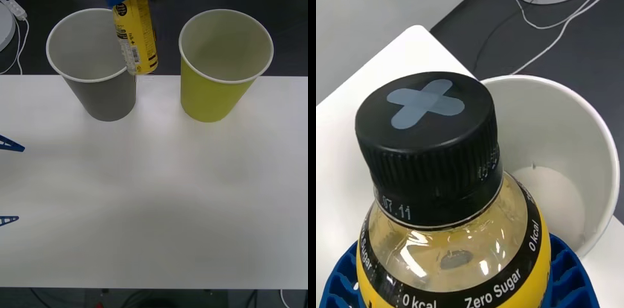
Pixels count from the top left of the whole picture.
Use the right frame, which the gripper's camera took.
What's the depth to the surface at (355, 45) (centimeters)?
Approximately 156.6 centimeters.

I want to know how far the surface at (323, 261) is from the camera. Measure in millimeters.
That's 586 millimeters.

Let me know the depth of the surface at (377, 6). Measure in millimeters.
Estimated at 1489 millimeters.

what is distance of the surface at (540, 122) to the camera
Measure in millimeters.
That's 372 millimeters.

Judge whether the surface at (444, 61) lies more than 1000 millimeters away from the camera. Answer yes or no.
no

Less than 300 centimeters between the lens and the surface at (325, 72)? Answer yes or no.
yes

